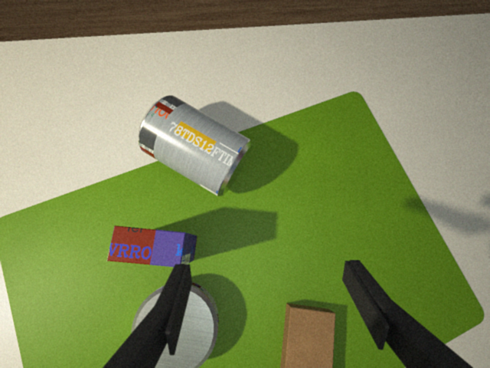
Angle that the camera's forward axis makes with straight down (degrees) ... 14°
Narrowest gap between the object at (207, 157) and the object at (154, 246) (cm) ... 4.9 centimetres
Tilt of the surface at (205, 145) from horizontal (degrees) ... 7°
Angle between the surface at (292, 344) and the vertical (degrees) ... 90°
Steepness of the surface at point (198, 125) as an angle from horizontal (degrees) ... 17°
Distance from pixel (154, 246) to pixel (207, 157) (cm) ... 9.8 centimetres
